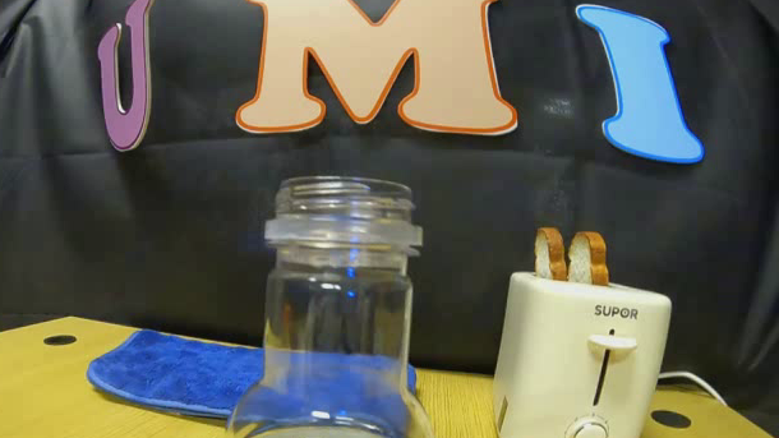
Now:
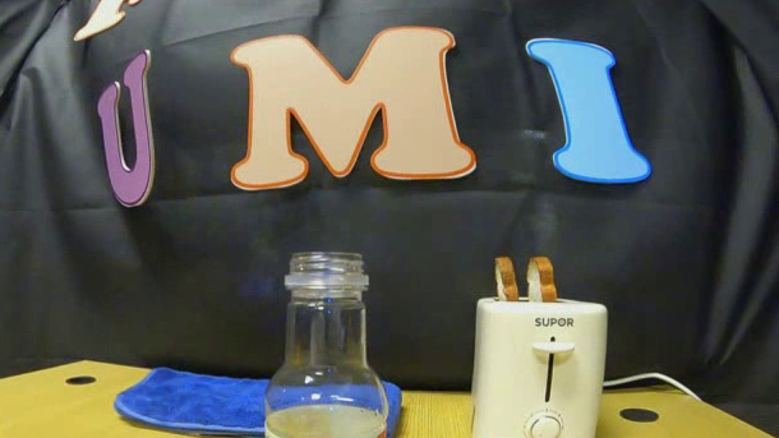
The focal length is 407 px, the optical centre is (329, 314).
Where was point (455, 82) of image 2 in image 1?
[497, 35]
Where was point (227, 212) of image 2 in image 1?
[231, 158]
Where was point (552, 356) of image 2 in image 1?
[608, 353]
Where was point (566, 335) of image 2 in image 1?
[627, 328]
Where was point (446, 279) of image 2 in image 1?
[475, 247]
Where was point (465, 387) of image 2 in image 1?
[484, 371]
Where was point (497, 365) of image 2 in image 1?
[539, 356]
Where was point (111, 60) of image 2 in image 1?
[117, 5]
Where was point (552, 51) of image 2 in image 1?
[603, 18]
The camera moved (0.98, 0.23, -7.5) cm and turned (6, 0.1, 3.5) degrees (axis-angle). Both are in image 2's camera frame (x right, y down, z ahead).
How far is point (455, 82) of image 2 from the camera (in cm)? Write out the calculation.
Match in image 1: (497, 35)
Lens distortion: too large to triangulate
Estimated depth ≈ 51.0 cm
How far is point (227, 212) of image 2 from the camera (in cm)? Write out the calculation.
Match in image 1: (231, 158)
Lens distortion: too large to triangulate
Estimated depth ≈ 64.8 cm
